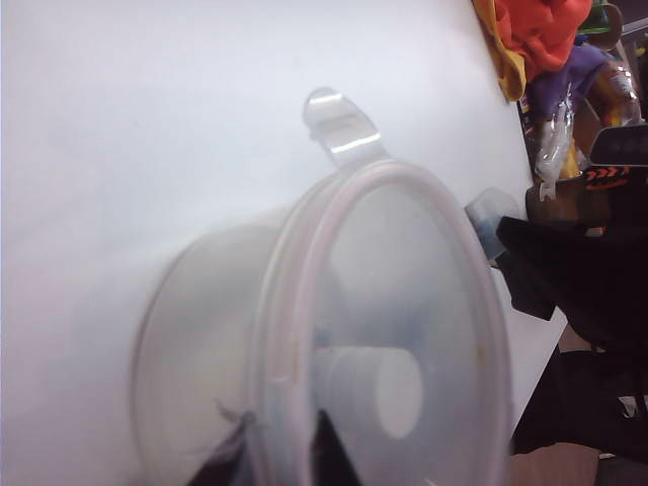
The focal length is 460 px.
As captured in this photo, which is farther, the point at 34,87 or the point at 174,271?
the point at 174,271

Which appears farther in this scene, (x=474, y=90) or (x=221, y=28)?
(x=474, y=90)

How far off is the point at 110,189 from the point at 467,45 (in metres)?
0.469

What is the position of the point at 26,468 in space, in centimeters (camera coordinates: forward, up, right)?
(13.4, -6.6, -9.0)

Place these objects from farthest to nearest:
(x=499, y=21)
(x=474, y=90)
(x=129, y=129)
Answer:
1. (x=499, y=21)
2. (x=474, y=90)
3. (x=129, y=129)

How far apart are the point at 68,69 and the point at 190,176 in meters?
0.057

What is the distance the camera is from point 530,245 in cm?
23.5

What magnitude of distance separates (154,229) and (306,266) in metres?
0.088

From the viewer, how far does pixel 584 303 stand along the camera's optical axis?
0.232 metres

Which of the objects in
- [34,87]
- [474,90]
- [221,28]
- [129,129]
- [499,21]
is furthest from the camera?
[499,21]

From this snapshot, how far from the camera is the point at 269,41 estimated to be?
247 mm

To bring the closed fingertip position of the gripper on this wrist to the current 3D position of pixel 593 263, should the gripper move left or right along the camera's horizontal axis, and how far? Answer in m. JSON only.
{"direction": "right", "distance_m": 0.140}

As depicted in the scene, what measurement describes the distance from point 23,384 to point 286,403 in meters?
0.090

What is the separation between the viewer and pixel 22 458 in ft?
0.438

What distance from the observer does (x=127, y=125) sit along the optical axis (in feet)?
0.571

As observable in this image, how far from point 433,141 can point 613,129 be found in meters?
0.153

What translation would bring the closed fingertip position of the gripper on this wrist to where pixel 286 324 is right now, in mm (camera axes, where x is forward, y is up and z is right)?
(12, 19, -2)

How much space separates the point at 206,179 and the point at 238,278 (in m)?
0.046

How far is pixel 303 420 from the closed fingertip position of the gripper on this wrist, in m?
0.005

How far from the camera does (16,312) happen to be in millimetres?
137

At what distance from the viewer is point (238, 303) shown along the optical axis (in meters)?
0.201

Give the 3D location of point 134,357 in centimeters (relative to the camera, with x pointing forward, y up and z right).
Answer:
(16.5, -4.1, -7.1)

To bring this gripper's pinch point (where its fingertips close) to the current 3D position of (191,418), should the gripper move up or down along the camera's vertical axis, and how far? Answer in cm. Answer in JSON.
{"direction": "down", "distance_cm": 2.9}

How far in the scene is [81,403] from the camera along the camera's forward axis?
0.149 meters

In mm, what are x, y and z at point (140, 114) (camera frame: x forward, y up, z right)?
(179, 50, -75)

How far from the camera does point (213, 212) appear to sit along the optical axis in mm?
201

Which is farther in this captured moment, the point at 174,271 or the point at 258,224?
the point at 258,224
